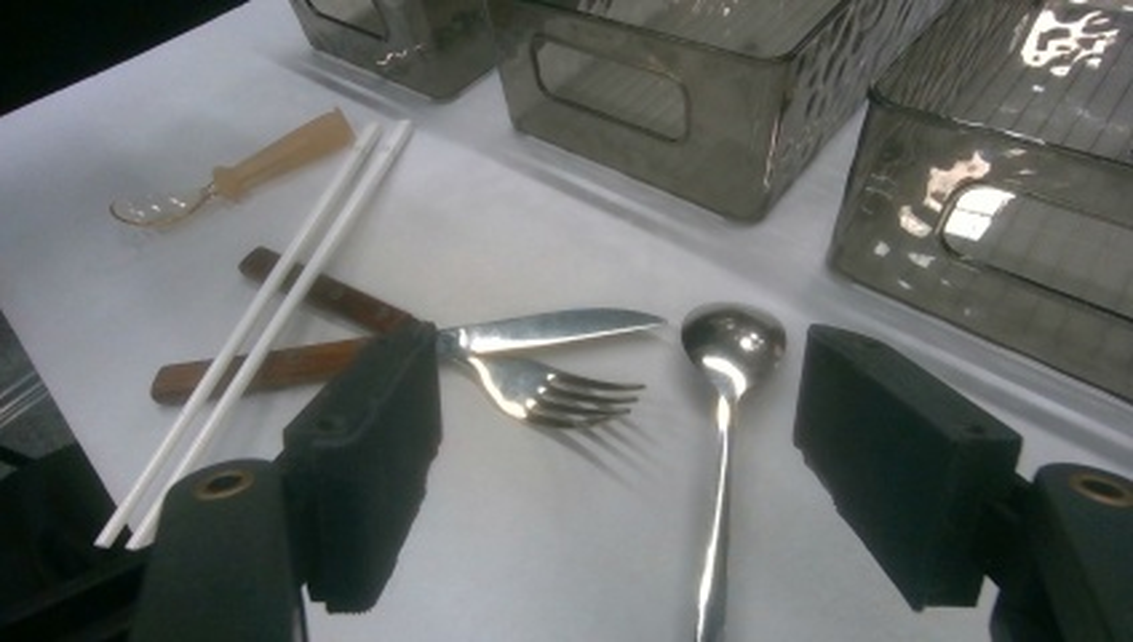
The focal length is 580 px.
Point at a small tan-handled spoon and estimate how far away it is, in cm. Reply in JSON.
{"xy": [156, 209], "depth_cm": 30.8}
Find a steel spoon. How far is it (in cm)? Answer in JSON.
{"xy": [733, 338], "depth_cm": 21.4}
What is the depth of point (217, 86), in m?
0.398
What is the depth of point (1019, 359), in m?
0.197
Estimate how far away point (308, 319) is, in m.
0.253
